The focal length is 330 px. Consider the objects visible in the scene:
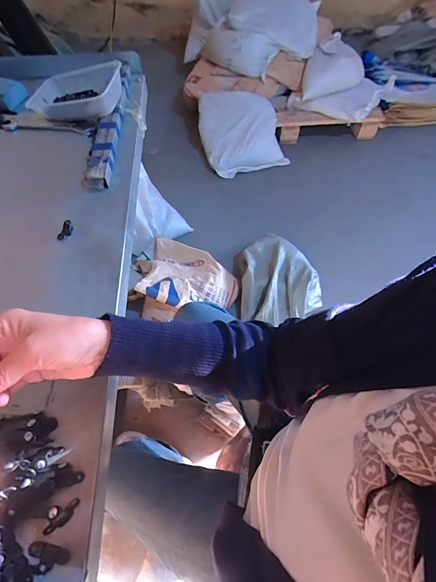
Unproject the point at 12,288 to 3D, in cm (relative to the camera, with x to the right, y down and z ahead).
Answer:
(-25.8, -0.3, 40.1)

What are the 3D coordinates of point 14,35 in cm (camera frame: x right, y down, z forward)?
(-94.1, -117.2, 149.8)

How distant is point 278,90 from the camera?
1868 millimetres

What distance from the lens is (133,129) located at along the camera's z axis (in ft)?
1.852

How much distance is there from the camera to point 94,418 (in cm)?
31.6

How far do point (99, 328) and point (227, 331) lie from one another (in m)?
0.127

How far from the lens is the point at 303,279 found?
1.344 meters

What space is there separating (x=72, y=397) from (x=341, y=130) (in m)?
2.065

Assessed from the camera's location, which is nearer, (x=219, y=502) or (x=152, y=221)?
(x=219, y=502)

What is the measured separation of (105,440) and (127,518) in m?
0.312

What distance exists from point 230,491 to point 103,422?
0.294 metres

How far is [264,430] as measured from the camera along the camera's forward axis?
464 mm

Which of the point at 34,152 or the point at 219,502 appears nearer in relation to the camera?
the point at 219,502

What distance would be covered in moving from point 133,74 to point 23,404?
0.635 meters

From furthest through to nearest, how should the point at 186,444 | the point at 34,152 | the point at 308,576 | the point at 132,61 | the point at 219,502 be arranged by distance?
the point at 186,444 > the point at 132,61 > the point at 34,152 > the point at 219,502 > the point at 308,576

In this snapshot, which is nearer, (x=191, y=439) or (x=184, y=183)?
(x=191, y=439)

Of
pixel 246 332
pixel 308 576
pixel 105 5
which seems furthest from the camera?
pixel 105 5

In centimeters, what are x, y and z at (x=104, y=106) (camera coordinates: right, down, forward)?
(-18.9, -30.2, 53.9)

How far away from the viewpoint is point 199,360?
30.9 centimetres

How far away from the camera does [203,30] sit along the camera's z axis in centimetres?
189.3

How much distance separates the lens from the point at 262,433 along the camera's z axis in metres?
0.466

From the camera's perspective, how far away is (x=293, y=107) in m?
1.861

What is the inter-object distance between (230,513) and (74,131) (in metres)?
0.616
